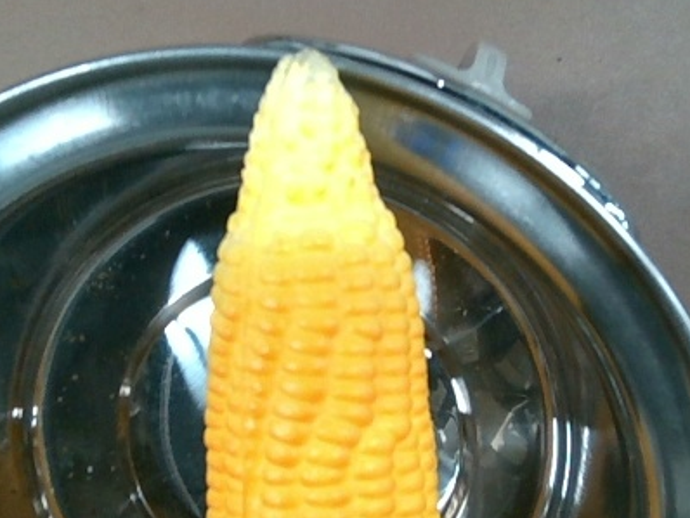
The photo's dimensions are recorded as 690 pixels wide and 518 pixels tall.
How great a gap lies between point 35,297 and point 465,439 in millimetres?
141

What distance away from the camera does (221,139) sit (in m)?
0.151

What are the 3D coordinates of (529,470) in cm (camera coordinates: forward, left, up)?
(19.8, -5.7, -6.5)

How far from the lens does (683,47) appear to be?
251 mm

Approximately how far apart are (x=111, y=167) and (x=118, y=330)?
7.5cm

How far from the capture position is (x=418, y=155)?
0.143 meters

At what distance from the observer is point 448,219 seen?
0.535 feet

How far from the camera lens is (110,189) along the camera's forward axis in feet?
0.591

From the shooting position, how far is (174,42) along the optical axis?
0.888 feet

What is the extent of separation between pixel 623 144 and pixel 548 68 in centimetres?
4.1

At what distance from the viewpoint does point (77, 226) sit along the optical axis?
0.189 meters

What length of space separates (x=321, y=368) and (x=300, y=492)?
0.024 m

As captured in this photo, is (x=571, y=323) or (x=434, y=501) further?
(x=571, y=323)

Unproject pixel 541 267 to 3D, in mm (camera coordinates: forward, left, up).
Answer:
(146, -43, -2)

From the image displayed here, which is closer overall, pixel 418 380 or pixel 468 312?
pixel 418 380

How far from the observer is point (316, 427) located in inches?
4.85

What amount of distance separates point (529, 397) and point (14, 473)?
0.535 ft

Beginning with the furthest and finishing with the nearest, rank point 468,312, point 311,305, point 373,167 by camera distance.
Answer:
point 468,312 > point 373,167 > point 311,305

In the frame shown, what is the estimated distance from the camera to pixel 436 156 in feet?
0.467

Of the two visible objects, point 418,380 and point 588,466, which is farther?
point 588,466

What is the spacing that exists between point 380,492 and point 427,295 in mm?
91

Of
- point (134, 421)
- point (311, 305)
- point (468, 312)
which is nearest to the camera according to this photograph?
point (311, 305)

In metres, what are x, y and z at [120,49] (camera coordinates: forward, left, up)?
(0.273, 0.087, 0.081)
